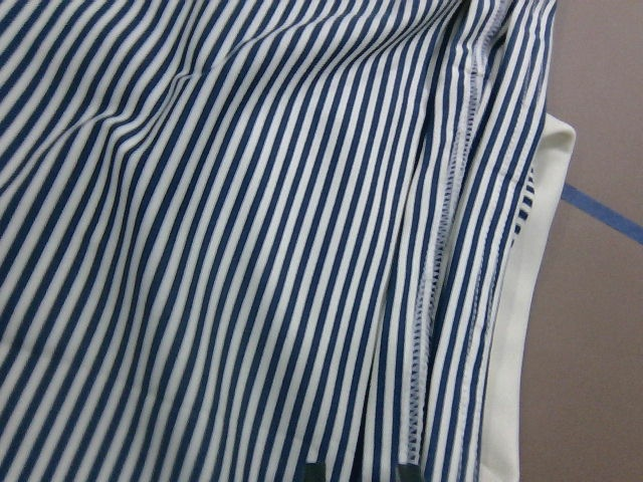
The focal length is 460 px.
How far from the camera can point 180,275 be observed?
0.17 metres

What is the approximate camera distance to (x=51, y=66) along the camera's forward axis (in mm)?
169

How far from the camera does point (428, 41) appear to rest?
0.703 feet

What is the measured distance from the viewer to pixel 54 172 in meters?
0.16

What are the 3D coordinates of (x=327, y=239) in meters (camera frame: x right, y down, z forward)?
(0.002, 0.000, 0.181)

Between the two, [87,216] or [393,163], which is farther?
[393,163]

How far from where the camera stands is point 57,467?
5.74 inches

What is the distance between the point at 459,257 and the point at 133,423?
0.14 meters

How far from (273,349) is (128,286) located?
0.184ft

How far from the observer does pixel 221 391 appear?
16.4 cm

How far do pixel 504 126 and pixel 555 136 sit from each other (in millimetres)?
35

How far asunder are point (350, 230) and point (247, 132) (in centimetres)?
5.6

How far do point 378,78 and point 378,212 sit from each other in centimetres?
6.1

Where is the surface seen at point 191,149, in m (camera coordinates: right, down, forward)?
(-0.049, -0.034, 0.174)

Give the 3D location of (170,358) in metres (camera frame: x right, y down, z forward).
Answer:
(-0.053, 0.041, 0.160)

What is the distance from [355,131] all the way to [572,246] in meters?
0.12

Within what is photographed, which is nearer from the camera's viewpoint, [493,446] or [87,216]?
[87,216]

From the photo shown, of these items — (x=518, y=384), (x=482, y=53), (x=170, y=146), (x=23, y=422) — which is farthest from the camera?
(x=482, y=53)

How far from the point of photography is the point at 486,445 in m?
0.18

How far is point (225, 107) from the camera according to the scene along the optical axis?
18.0cm

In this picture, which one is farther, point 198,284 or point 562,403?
point 562,403

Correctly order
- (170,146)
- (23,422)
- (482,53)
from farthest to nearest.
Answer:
(482,53)
(170,146)
(23,422)

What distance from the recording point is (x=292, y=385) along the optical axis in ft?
0.55
